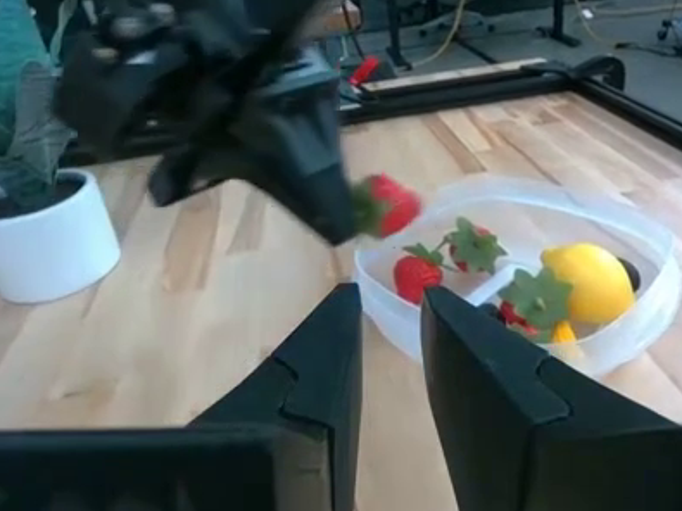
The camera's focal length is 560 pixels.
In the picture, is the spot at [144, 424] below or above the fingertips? In the picture, the spot at [144, 424] is below the fingertips.
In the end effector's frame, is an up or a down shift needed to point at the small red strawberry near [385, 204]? To aim directly at the small red strawberry near [385, 204], the end effector must shift, in its own frame, down.
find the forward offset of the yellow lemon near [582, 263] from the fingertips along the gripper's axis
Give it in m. I'd say 0.193 metres.
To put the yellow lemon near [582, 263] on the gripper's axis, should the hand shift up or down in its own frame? To aim directly at the yellow lemon near [582, 263], the end effector must shift, in its own frame, down.
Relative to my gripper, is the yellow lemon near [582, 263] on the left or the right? right
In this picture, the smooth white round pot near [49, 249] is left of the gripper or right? My answer: left.
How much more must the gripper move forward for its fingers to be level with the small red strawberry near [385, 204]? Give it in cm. Something like 15.7 centimetres.
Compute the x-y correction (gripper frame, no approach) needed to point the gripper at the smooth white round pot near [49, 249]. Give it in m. Shift 0.240 metres to the left and 0.118 metres down.
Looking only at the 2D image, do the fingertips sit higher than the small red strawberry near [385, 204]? No.
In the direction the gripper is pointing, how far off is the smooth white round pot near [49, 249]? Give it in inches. Roughly 11.4 inches.
